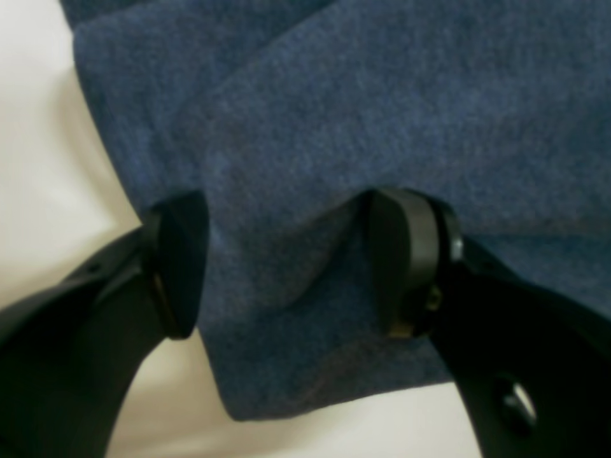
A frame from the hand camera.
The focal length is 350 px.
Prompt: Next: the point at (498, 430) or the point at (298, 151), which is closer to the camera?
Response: the point at (498, 430)

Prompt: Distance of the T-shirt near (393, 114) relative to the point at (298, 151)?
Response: 29mm

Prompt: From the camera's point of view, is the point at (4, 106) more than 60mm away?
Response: yes

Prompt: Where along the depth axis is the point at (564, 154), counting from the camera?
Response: 103mm

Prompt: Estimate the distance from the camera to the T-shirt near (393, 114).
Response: 102mm

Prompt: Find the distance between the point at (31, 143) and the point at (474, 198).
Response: 165mm

